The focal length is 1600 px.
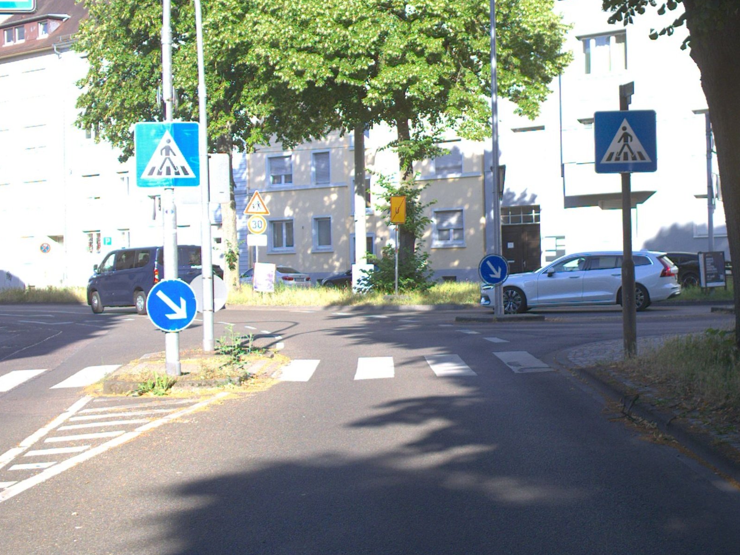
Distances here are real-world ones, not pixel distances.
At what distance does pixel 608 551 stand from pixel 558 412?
6.71m

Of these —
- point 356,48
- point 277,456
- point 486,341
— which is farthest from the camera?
point 356,48

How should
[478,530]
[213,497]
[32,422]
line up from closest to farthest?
[478,530], [213,497], [32,422]

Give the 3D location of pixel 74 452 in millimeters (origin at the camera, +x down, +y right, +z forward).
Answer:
(1330, -2264, 12245)

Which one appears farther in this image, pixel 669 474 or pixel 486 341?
pixel 486 341

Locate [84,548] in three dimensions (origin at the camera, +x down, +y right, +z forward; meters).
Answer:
(1.39, -1.47, 8.28)

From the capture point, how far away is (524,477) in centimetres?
1092

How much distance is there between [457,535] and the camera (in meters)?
8.72

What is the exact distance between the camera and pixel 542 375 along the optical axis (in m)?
19.0

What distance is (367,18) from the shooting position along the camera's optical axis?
42.5 meters

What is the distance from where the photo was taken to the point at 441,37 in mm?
43670

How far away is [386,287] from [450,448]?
32.5 meters

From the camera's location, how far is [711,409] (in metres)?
13.6

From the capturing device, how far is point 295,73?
42874mm

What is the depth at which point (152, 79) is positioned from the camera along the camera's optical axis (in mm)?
51180

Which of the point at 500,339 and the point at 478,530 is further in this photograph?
the point at 500,339

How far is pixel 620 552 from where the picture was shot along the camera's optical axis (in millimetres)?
8264

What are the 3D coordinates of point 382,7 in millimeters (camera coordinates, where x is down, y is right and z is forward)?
(-7424, 351, 44166)

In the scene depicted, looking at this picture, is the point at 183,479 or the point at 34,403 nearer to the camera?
the point at 183,479

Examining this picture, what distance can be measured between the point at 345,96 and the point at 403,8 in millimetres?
4551

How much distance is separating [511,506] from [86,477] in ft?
10.0

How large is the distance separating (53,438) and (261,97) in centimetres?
3597

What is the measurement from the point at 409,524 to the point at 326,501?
40.0 inches
